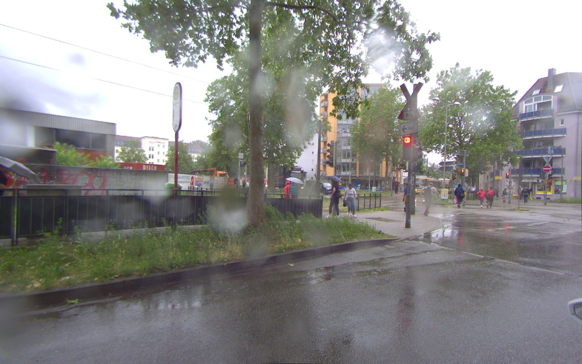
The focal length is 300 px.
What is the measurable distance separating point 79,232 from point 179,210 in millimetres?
2152

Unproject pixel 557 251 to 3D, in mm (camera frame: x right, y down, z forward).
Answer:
(37800, 9283, 42678)

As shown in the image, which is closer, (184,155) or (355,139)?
(355,139)

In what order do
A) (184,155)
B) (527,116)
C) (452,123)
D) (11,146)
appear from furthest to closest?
1. (184,155)
2. (527,116)
3. (452,123)
4. (11,146)

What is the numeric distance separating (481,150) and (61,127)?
124 ft

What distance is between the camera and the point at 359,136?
5582 centimetres

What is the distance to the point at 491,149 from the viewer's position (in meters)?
34.2

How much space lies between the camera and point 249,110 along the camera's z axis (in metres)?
7.11

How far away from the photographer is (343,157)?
66.9 m

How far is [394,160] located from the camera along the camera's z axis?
35.5ft

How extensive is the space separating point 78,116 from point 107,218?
59.2 ft

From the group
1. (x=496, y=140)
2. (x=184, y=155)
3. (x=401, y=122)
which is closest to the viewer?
(x=401, y=122)

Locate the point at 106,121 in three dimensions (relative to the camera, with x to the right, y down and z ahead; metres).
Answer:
(-12.87, -4.17, 20.52)

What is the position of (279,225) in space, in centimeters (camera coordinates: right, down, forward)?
(-32, 96, 717)

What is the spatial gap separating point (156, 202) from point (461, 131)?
44384mm

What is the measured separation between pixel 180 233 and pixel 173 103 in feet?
10.2

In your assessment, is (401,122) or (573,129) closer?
(401,122)

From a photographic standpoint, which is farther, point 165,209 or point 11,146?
point 11,146

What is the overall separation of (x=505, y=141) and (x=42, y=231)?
41.2 metres

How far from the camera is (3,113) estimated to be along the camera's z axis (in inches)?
664

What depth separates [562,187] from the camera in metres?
42.5

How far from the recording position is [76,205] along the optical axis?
5969 millimetres

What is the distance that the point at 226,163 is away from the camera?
2300 inches
